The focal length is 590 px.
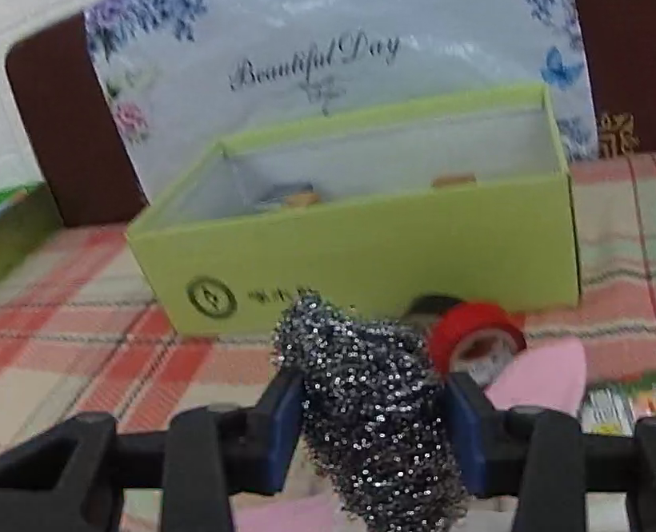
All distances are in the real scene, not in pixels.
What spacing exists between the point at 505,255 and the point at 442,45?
24.3 cm

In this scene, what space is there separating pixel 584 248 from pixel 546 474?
327 mm

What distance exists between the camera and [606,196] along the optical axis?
40.9 centimetres

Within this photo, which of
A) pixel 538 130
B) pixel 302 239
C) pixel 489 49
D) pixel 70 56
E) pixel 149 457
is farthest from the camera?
pixel 70 56

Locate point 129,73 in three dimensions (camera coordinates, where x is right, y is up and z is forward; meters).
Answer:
(-0.212, 0.200, 0.580)

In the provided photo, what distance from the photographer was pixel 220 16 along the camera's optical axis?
52.0 centimetres

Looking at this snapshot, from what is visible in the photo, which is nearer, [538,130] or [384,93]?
[538,130]

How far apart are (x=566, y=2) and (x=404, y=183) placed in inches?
8.00

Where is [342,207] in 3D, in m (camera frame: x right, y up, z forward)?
(0.008, 0.032, 0.321)

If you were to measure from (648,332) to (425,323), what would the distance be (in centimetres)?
12.5

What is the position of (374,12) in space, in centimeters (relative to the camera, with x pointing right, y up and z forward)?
(3.8, 21.7, 47.8)

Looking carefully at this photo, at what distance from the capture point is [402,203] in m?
0.311

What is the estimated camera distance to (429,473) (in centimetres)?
12.3

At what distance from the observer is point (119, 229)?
66.0 cm

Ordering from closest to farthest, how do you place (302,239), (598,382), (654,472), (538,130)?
(654,472) → (598,382) → (302,239) → (538,130)

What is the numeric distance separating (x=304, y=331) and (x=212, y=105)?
1.555 feet

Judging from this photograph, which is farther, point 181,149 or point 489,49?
point 181,149

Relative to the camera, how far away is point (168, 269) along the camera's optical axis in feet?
1.256

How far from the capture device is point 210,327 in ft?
1.328

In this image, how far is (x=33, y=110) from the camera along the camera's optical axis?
2.181 ft

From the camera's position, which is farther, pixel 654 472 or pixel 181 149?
pixel 181 149

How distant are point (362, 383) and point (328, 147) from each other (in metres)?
0.363

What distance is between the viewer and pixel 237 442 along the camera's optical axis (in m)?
0.098
